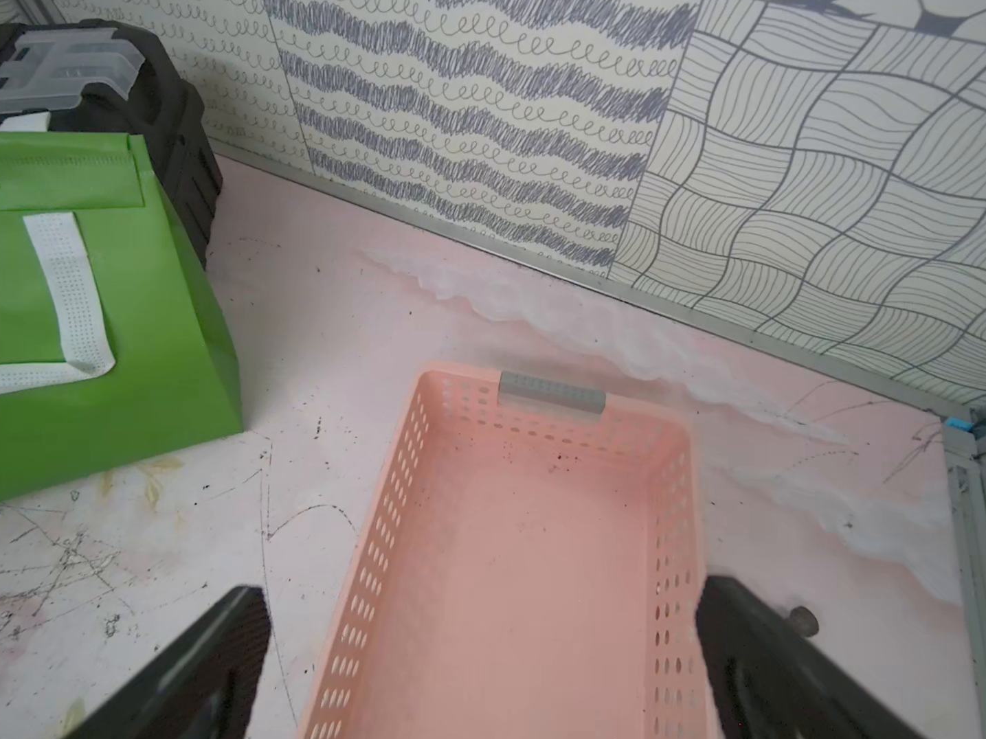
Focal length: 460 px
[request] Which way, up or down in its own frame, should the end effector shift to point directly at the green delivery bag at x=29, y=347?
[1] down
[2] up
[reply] 1
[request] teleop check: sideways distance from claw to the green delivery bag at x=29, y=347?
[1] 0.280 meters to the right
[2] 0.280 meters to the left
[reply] 2
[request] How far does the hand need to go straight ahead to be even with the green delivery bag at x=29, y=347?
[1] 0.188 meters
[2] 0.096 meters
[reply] 1
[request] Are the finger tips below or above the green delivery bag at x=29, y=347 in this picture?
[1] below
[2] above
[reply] 1
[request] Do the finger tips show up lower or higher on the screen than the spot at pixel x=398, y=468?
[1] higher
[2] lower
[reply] 2
